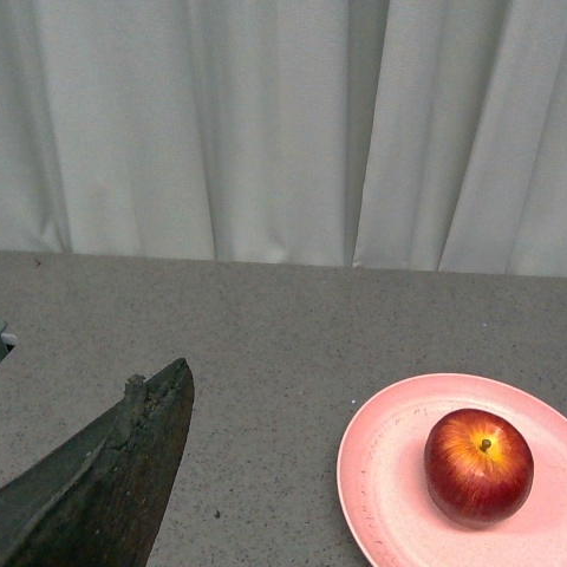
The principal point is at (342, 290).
(1) Suppose the fingertips of the gripper sit at the origin. Along the camera axes, x right, y down, z forward, where is the apple, in cm?
Solution: (8.8, 10.0, 23.7)
